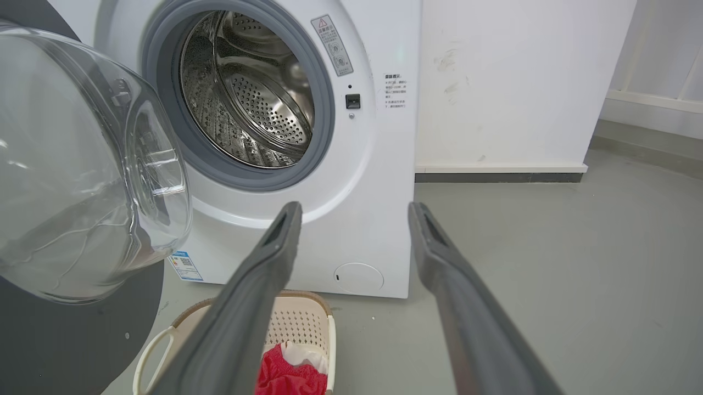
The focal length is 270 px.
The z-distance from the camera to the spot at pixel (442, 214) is 93.4 cm.
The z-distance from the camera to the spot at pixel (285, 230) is 9.5 cm.
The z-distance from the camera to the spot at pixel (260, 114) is 85.8 cm.
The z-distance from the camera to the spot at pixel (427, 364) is 53.7 cm.
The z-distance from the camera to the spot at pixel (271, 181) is 52.8 cm.
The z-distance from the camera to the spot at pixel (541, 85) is 86.1 cm.
